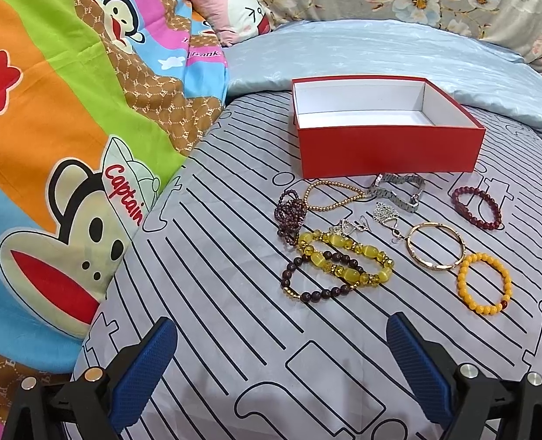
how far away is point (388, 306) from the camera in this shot About 189 mm from the camera.
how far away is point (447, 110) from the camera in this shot About 306 mm from the camera.
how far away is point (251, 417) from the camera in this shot About 148 mm from the camera.
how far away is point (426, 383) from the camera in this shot About 66 mm from the camera.
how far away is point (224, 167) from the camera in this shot About 345 mm from the camera.
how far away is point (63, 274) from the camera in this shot About 200 mm from the camera.
